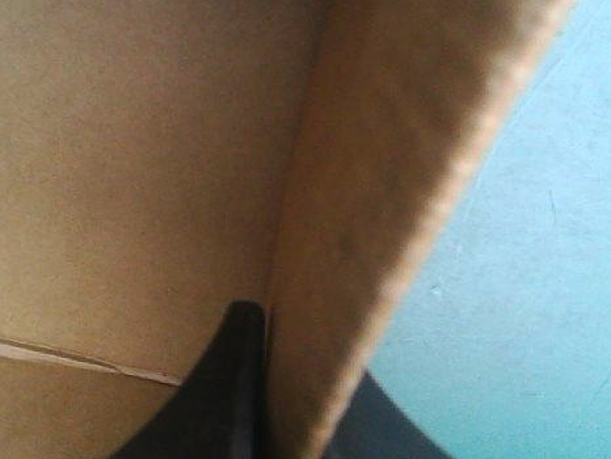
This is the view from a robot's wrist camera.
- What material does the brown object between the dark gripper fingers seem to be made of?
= It seems to be made of cardboard.
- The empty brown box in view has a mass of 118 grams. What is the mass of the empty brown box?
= 118 grams
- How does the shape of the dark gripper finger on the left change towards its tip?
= It tapers, getting narrower towards a blunt tip.
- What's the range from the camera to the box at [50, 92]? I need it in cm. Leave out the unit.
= 18.6
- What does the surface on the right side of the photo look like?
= It is a flat, light blue surface with some small scratches and marks.
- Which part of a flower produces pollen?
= The anther
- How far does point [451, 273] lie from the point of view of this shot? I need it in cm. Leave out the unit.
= 21.7
